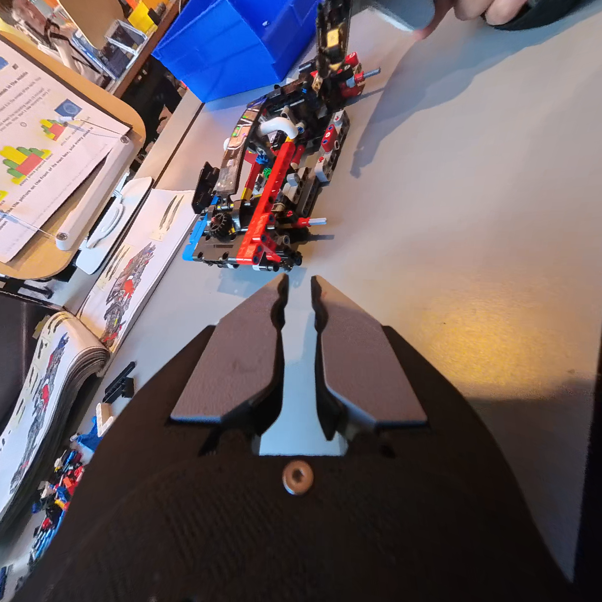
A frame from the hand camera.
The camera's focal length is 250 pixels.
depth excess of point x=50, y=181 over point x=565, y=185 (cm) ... 25.3
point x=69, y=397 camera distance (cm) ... 28.2
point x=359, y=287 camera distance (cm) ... 16.9
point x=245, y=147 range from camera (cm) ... 18.7
